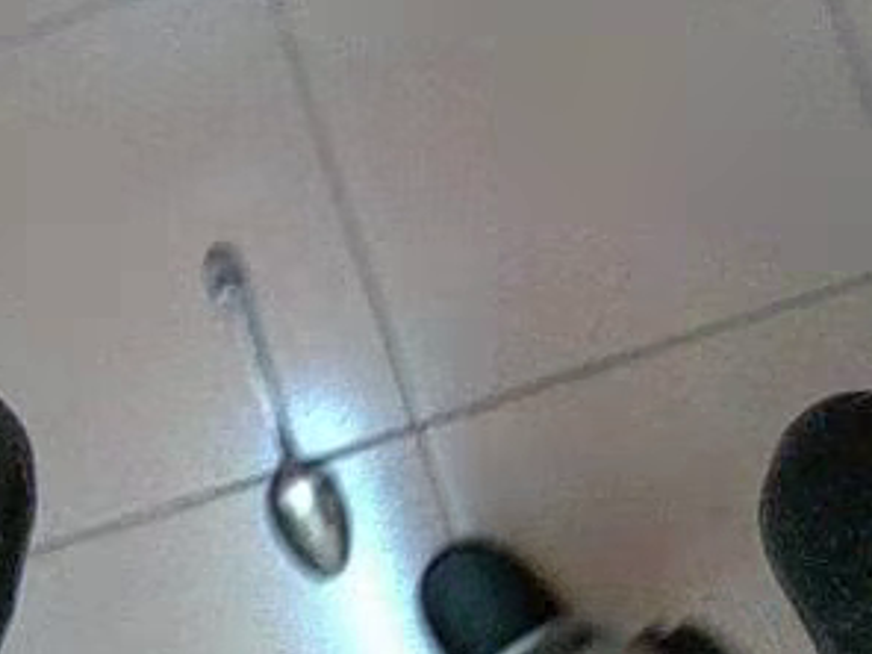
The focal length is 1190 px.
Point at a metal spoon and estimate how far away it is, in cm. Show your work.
Location: (304, 499)
Edge pixels: (218, 243), (329, 575)
Span in pixels = √((329 - 218)² + (575 - 243)²) = 350 px
Actual span ≈ 19.7 cm
Depth = focal length · actual span / span in pixels = 1190 · 19.7 / 350 = 67.0 cm
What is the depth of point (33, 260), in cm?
68.2
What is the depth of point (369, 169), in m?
0.665
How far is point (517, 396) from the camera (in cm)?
65.3
